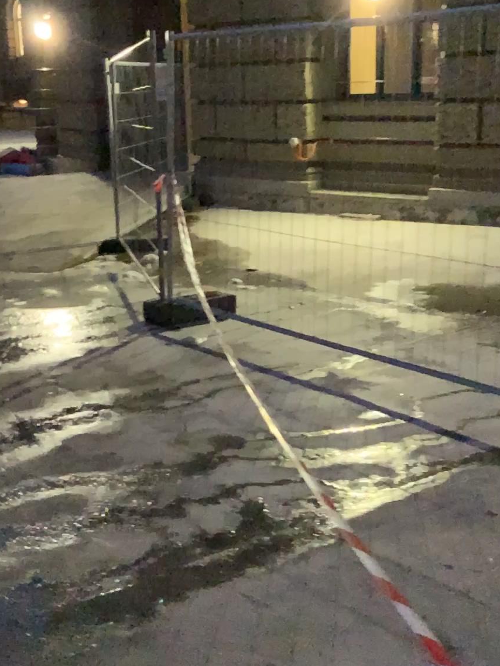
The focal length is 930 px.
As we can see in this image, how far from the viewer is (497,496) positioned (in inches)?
143

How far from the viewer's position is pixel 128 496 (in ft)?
12.1

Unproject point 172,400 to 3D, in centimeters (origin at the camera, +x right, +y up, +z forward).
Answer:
(-39, -34, 473)

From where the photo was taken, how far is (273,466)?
3975 millimetres

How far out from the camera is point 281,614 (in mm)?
2845

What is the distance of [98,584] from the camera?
3.03 metres

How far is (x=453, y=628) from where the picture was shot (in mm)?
2752

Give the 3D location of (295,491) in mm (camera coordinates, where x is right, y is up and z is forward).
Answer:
(179, -626, 3707)

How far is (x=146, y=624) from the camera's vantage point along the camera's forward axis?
9.18ft

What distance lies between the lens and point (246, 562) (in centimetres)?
317

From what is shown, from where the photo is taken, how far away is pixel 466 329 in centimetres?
471
